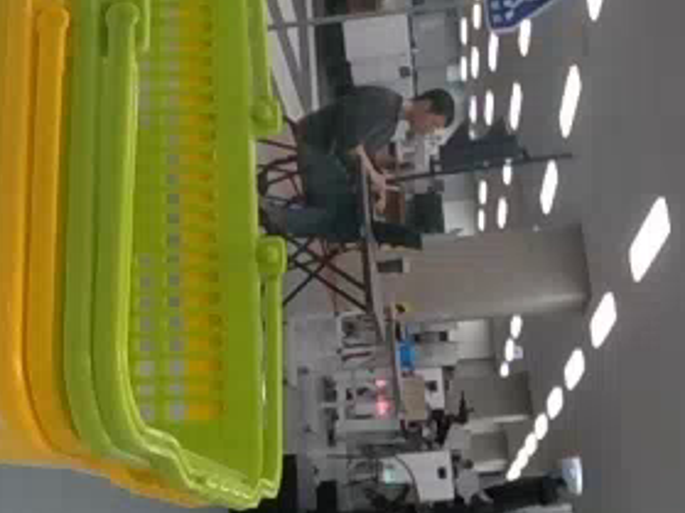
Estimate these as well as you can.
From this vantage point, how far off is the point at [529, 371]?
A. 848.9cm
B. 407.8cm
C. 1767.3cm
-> A. 848.9cm
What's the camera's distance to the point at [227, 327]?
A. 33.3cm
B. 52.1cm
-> B. 52.1cm
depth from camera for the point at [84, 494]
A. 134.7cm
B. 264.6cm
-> B. 264.6cm
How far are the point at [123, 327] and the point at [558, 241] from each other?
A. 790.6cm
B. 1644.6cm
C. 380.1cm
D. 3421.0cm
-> A. 790.6cm
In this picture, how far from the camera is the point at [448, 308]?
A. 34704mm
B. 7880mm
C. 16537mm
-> B. 7880mm
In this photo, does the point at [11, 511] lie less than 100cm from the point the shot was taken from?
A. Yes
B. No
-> B. No
